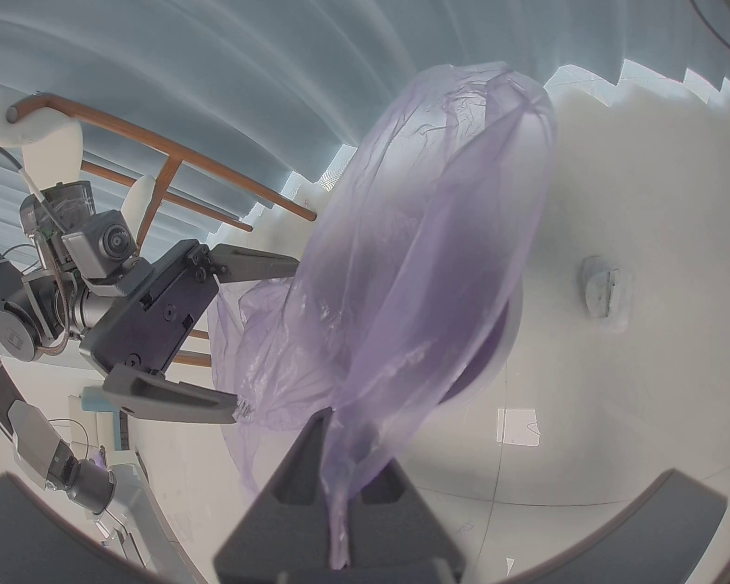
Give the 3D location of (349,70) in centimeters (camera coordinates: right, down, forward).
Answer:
(-1.8, -42.0, 35.1)

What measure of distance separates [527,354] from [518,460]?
0.165 m

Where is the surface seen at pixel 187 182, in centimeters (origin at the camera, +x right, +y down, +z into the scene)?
(-55.8, -35.2, 59.4)

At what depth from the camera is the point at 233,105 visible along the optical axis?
1.250 feet

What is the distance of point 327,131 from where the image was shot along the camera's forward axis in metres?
0.549

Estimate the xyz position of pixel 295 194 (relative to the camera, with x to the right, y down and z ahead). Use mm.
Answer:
(-219, -315, 719)

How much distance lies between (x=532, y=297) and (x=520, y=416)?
0.182m

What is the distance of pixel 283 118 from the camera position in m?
0.463

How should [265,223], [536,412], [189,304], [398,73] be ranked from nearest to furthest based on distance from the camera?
[189,304]
[536,412]
[398,73]
[265,223]

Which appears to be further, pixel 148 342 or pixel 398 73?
pixel 398 73

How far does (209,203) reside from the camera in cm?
70.5

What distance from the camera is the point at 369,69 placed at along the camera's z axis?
0.370m

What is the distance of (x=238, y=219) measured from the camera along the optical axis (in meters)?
0.810

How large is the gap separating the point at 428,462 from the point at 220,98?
0.808 metres

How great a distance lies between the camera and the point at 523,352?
0.327m

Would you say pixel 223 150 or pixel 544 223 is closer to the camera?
pixel 544 223

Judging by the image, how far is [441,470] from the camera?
34.7cm

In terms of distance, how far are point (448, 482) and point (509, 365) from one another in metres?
0.222

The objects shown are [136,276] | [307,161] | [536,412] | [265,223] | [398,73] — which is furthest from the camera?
[265,223]

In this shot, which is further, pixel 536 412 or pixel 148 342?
pixel 536 412

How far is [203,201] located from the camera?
2.253ft

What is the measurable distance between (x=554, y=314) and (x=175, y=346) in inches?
17.71

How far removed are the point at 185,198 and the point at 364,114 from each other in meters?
0.628
